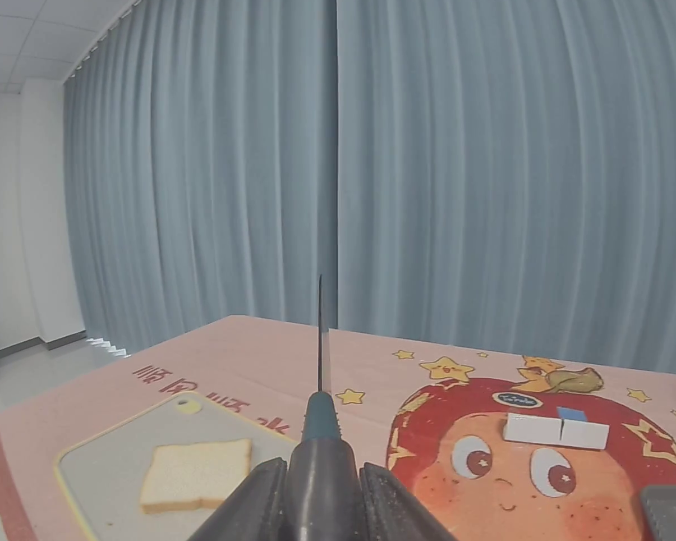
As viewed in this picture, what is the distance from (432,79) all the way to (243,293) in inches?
47.62

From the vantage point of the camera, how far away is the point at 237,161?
4.187ft

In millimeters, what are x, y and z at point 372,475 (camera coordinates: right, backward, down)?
(11, -71, 58)

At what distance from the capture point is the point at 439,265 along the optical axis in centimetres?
100.2

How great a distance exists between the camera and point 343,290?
3.572ft

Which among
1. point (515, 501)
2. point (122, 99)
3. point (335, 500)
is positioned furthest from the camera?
point (122, 99)

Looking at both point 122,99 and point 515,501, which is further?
point 122,99

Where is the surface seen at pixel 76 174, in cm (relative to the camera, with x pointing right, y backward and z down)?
(-241.8, -211.9, -99.9)

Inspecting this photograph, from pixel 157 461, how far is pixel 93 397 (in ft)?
0.71

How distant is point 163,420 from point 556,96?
1.26 meters

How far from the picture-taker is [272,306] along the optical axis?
1309 mm

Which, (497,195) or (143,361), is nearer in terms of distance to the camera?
(143,361)

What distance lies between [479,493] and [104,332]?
3136 mm

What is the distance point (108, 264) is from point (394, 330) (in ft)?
7.49

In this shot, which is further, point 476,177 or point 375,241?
point 375,241

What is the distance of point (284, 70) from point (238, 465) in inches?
53.16

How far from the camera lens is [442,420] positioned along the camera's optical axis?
29.3cm

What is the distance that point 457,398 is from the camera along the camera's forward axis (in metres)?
0.34

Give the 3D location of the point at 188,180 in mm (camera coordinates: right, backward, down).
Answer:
(-783, -1430, -498)

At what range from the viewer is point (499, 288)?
2.967 ft

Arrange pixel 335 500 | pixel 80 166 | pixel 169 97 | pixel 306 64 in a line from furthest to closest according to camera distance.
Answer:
pixel 80 166, pixel 169 97, pixel 306 64, pixel 335 500

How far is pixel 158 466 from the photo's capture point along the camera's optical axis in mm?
196

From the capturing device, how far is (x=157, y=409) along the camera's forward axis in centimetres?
29.7
